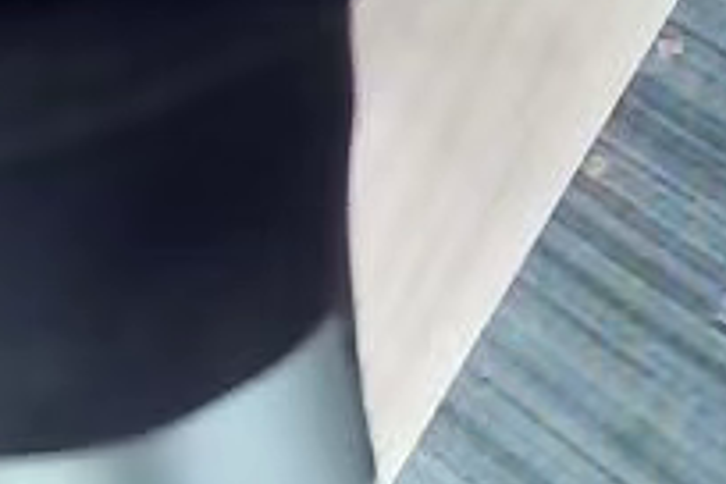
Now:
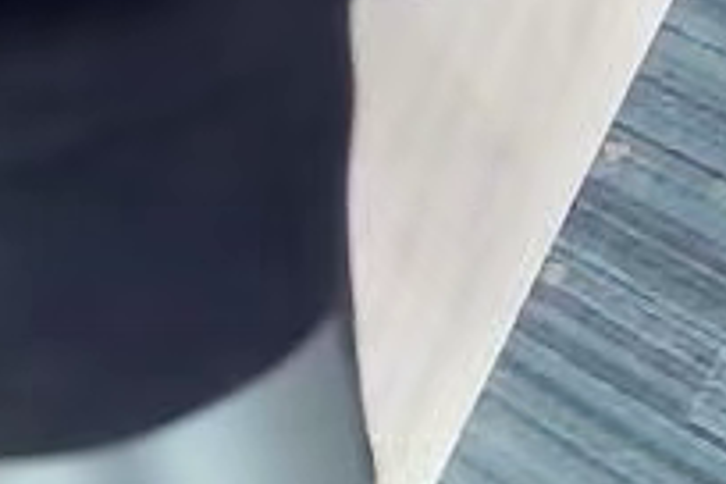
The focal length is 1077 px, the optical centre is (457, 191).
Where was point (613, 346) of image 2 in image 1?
[649, 243]
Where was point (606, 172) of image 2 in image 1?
[657, 69]
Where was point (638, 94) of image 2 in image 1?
out of view
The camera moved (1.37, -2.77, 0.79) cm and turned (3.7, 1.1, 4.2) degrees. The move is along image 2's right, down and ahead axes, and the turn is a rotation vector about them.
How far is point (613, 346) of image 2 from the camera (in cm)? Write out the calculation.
Same point in image 1: (649, 243)
Lens distortion: small
Without the rotation = (649, 243) rotated by (-3.7, -1.1, -4.2) degrees = (634, 299)
Disparity in y = 299 - 346 = -47 px
Pixels from centre = 299 - 191 = 108 px
Depth = (focal length * move down - pixels from centre * move ahead) / disparity = (1077 * (-2.77) - 108 * 0.79) / (-47) = (-2983.29 - 85.32) / (-47) = -3068.61 / (-47) = 65.3 cm
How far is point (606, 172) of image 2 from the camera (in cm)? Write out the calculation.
Same point in image 1: (657, 69)
Lens distortion: small
Without the rotation = (657, 69) rotated by (-3.7, -1.1, -4.2) degrees = (628, 126)
Disparity in y = 126 - 172 = -46 px
Pixels from centre = 126 - 191 = -65 px
Depth = (focal length * move down - pixels from centre * move ahead) / disparity = (1077 * (-2.77) - (-65) * 0.79) / (-46) = (-2983.29 - (-51.35)) / (-46) = -2931.94 / (-46) = 63.7 cm
